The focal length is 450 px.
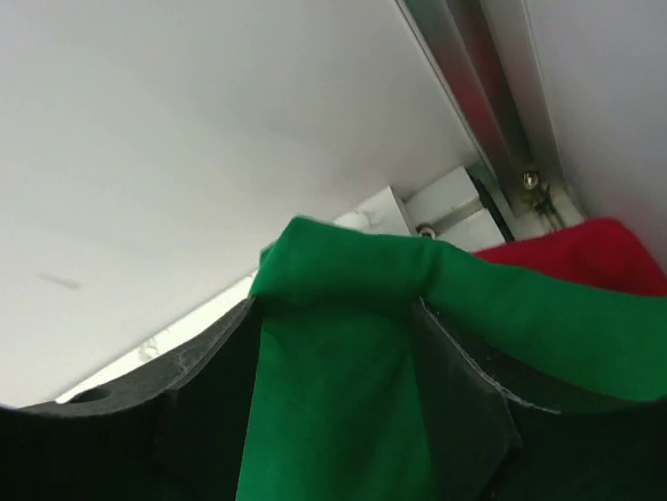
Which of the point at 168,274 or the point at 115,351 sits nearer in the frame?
the point at 168,274

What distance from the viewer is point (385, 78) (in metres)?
0.172

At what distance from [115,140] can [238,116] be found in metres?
0.046

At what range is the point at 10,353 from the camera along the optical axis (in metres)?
0.270

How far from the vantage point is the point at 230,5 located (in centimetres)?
13.3

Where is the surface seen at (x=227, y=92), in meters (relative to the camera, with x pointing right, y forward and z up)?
(-0.038, 0.159, 0.057)

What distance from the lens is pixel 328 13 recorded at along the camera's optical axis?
144 mm

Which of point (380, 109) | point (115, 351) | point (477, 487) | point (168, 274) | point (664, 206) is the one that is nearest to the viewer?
point (477, 487)

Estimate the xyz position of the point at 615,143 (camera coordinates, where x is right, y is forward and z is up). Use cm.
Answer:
(8.3, 12.8, 3.1)

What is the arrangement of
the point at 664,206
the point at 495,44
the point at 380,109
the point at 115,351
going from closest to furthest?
the point at 664,206, the point at 495,44, the point at 380,109, the point at 115,351

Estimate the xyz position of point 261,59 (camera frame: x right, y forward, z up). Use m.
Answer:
(-0.024, 0.151, 0.065)

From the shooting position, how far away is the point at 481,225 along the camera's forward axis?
0.223 metres

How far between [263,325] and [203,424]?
0.214 feet

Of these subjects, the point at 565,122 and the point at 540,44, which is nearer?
the point at 540,44

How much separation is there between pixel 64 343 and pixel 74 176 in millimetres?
152

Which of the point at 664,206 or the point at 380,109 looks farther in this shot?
the point at 380,109

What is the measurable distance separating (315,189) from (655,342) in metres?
0.149

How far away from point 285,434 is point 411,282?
6.3cm

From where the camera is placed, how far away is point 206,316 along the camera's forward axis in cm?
27.9

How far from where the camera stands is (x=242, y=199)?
21.0 cm

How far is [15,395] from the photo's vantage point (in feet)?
1.049

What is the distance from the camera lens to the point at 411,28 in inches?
6.06

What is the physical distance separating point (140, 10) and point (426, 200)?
157 millimetres
